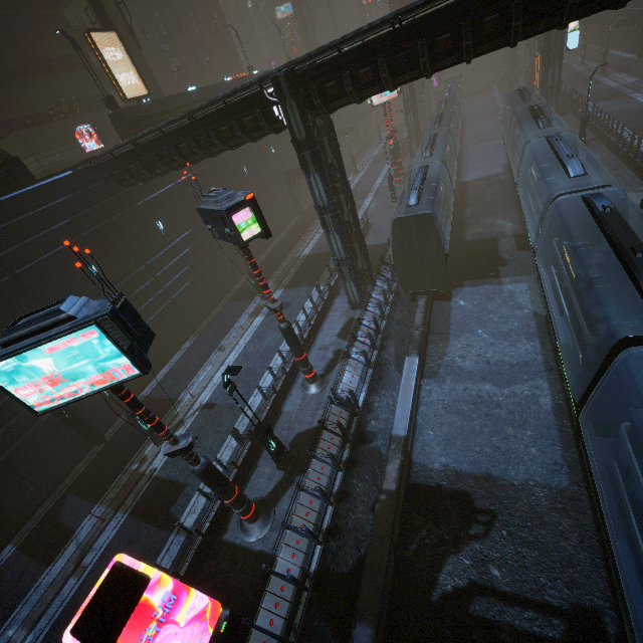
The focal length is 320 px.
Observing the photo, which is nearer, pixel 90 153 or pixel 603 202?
pixel 603 202

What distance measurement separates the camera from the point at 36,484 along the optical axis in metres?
15.8

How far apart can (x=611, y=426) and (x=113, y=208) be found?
24.7m

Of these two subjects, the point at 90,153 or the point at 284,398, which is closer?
the point at 284,398

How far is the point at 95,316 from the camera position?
5.78 m

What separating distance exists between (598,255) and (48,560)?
24540 millimetres

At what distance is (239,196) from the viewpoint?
1016 cm

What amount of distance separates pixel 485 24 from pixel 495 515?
15.3m

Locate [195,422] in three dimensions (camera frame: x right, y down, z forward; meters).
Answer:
(-6.51, 5.21, 16.59)

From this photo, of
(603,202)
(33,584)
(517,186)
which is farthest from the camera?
(517,186)

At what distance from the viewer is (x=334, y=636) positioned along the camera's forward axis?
9.14 meters

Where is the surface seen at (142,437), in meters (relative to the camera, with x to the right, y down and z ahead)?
(-9.50, 6.15, 17.03)

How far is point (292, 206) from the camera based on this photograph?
38.0 metres

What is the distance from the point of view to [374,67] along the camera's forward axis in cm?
1134

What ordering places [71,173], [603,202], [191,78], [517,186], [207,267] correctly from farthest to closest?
[191,78]
[207,267]
[517,186]
[71,173]
[603,202]

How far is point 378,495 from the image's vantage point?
11.2 metres

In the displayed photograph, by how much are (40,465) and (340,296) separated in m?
18.2

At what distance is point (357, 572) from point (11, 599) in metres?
13.5

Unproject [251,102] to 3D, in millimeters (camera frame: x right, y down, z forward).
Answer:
(-2871, -8985, 13219)

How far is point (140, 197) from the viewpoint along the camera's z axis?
20719mm

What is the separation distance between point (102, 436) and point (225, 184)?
70.0 feet

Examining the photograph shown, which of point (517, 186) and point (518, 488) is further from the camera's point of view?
point (517, 186)

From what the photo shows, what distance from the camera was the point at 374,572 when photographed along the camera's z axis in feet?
31.5
